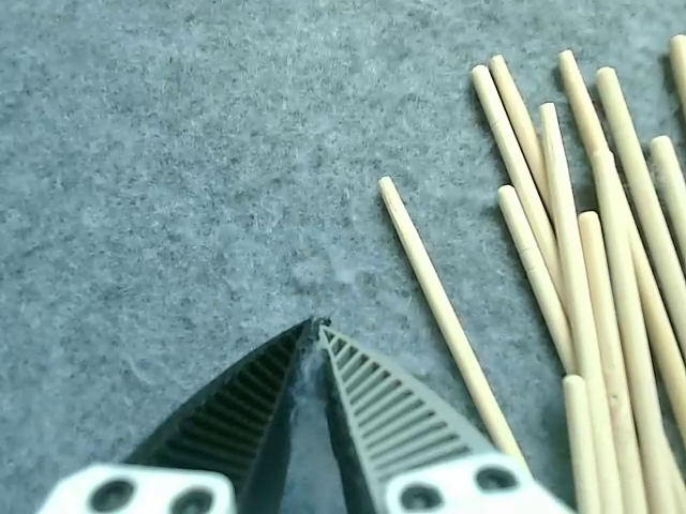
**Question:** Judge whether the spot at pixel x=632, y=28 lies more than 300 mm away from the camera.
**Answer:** No.

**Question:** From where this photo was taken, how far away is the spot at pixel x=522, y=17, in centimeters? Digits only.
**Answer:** 15.9

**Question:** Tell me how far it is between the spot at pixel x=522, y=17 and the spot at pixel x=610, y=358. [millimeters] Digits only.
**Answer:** 111

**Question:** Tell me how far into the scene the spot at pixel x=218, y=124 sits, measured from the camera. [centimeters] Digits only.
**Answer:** 16.0

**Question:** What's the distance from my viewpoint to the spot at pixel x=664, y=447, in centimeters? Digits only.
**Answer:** 12.2

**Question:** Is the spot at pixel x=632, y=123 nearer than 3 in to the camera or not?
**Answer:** No.

